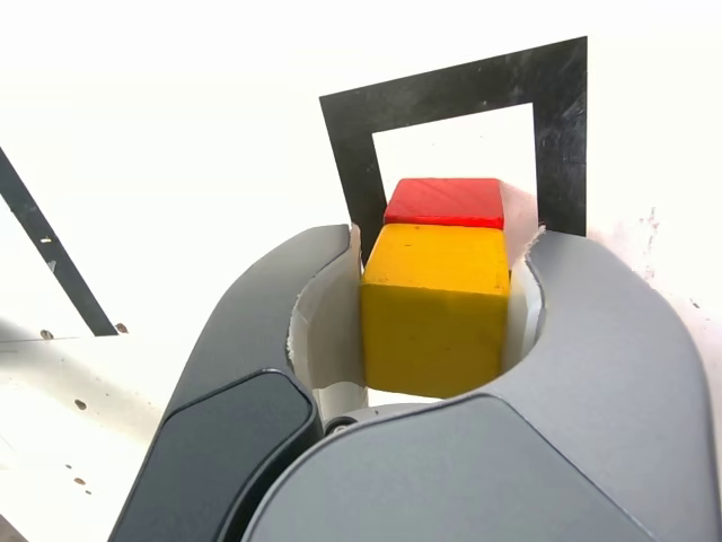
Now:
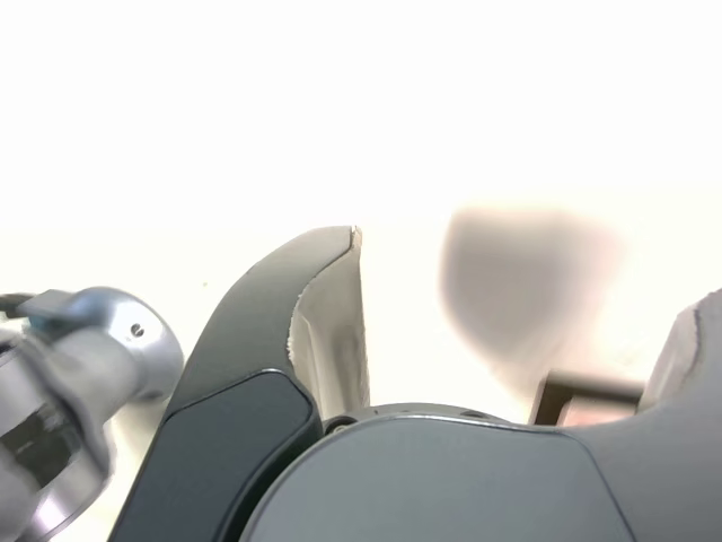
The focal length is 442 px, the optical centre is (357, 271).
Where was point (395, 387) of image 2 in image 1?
[161, 207]
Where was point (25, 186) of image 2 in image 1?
out of view
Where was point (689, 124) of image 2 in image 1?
out of view
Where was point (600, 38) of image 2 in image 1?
out of view
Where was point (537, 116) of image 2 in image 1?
out of view
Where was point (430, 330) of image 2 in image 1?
[146, 93]
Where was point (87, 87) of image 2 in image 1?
out of view
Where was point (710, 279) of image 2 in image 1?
out of view
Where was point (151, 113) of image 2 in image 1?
out of view
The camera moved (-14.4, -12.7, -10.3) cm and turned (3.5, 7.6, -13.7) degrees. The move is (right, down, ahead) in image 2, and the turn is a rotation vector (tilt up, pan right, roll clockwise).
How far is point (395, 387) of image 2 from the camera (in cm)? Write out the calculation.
In image 1: (161, 207)
Lens distortion: small
With the camera's turn undone = (161, 207) rotated by (-3.5, -7.6, 13.7) degrees = (109, 176)
Disparity in x = 109 - 395 = -286 px
Pixels from centre = 109 - 357 = -248 px
Depth = (focal length · move right - pixels from centre · move ahead) / disparity = (442 · (-14.4) - (-248) · (-10.3)) / (-286) = (-6364.8 - 2554.4) / (-286) = -8919.2 / (-286) = 31.2 cm
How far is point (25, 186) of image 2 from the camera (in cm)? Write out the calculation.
In image 1: out of view, so can't triangulate
Estimated depth ≈ 30.7 cm
